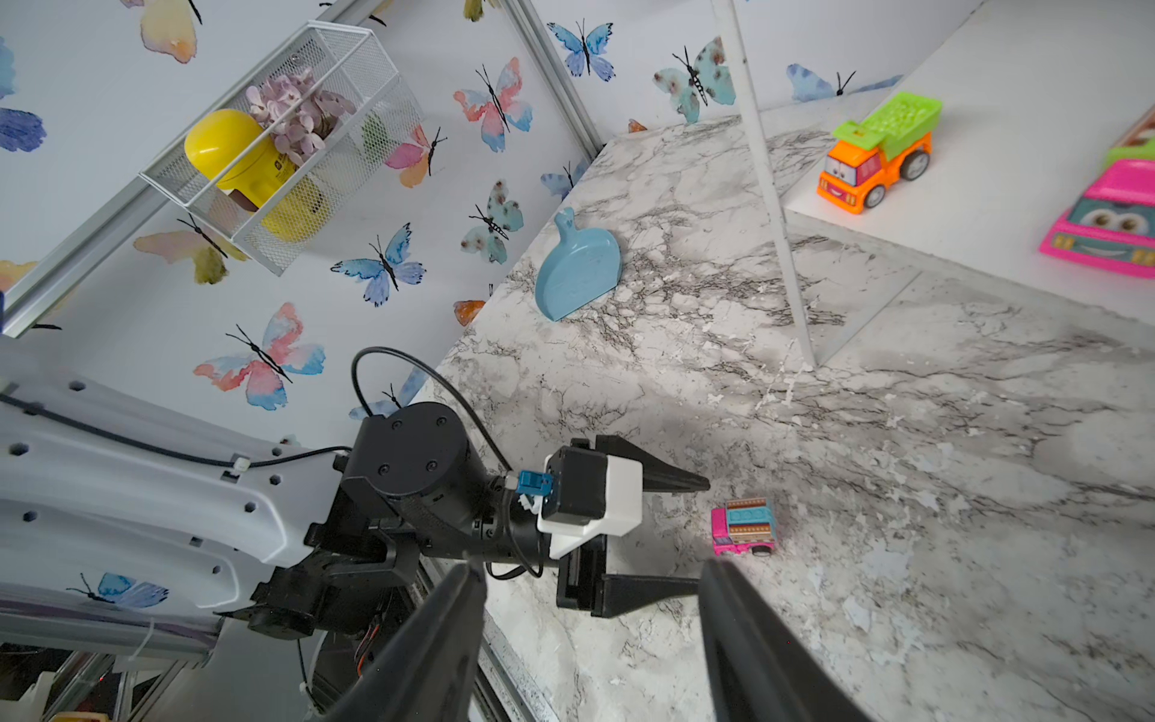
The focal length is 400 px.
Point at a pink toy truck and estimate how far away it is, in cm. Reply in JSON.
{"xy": [743, 527], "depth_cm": 28.0}
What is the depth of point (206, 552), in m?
0.290
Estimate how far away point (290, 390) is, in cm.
63.2
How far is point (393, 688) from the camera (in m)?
0.063
